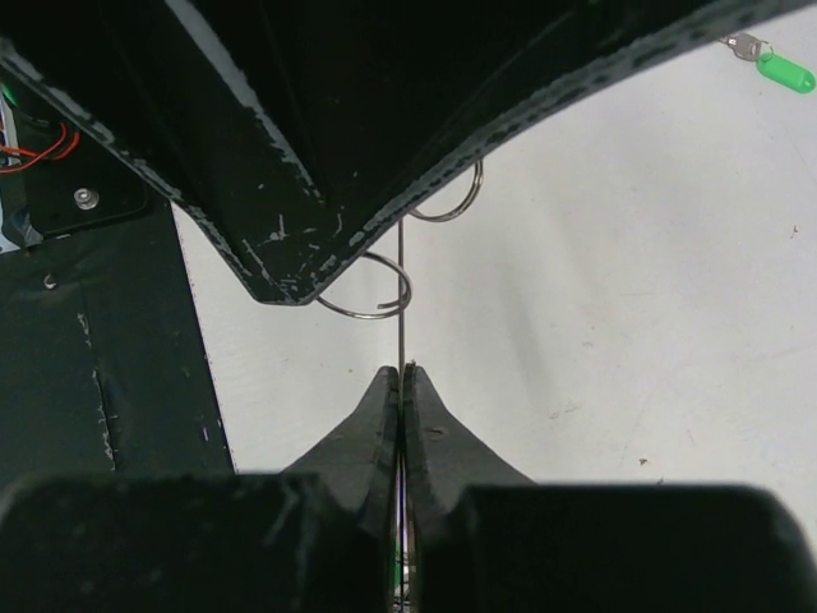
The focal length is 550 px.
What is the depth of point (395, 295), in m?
0.35
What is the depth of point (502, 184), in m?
0.38
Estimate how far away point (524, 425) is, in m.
0.33
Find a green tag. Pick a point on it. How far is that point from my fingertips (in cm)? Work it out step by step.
Where the fingertips would meet: at (402, 377), depth ≈ 14.9 cm
Green tag: at (790, 75), depth ≈ 42.2 cm
Ahead = object depth − fingertip depth = 42.2 − 14.9 = 27.3 cm
Right of the fingertips ≈ 29.8 cm
Down from the fingertips ≈ -20.0 cm
Total distance = √(ahead² + right² + down²) = √(27.3² + 29.8² + (-20.0)²) = 45.1 cm
